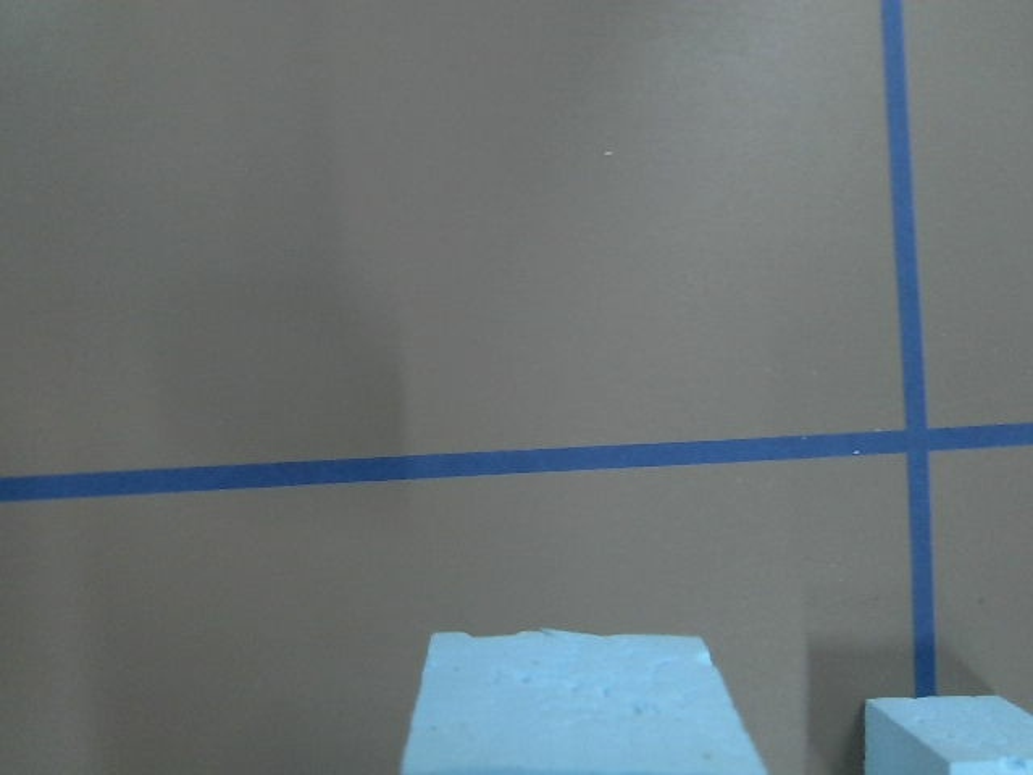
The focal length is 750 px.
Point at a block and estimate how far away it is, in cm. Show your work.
Position in the image: (551, 701)
Edges: (417, 702), (730, 702)
Size in the image = 730 − 417 = 313 px
Actual size ≈ 5.8 cm
Distance from the camera = focal length × actual size / size in the image = 750 × 5.8 / 313 = 13.9 cm
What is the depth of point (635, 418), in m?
0.322
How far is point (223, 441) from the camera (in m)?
0.311
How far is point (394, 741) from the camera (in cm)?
31.7
